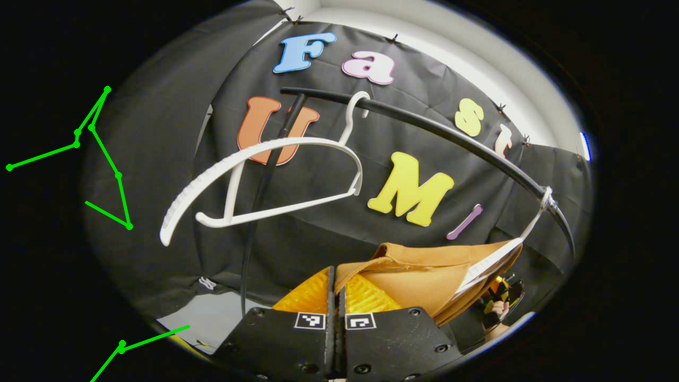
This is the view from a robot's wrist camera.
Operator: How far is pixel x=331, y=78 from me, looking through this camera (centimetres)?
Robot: About 52.7 centimeters
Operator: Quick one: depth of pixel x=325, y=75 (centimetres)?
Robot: About 52.4 centimeters
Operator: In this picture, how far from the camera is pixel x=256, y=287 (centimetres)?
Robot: About 84.4 centimeters
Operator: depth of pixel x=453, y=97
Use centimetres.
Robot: About 51.2 centimeters
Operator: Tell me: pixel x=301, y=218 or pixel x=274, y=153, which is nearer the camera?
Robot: Pixel x=274, y=153
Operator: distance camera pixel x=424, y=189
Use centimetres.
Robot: About 62.7 centimeters
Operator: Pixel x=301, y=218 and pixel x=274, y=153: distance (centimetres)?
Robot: About 44.3 centimeters
